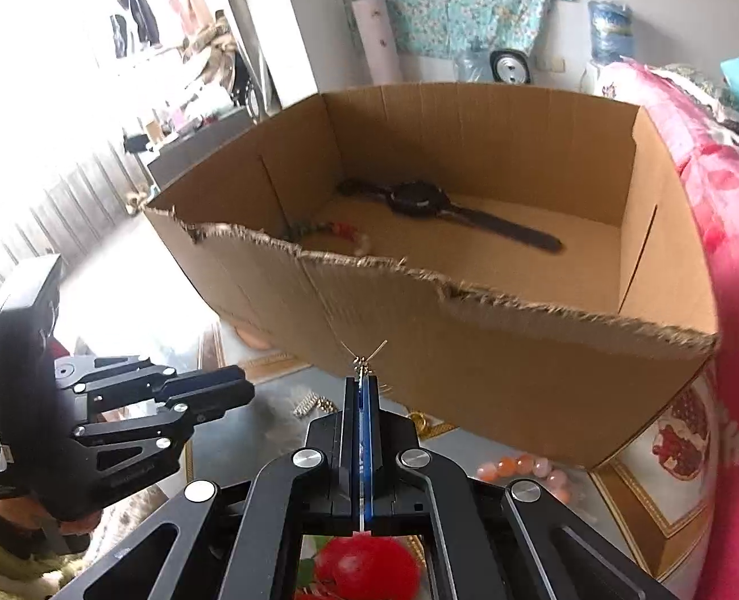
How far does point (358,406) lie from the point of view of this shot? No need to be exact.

10 centimetres

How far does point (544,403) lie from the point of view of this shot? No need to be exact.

12 centimetres

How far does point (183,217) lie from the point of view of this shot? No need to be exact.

23 centimetres

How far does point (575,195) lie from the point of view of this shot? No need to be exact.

25 centimetres

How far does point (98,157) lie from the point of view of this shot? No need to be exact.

167 centimetres

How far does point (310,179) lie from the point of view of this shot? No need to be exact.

33 centimetres

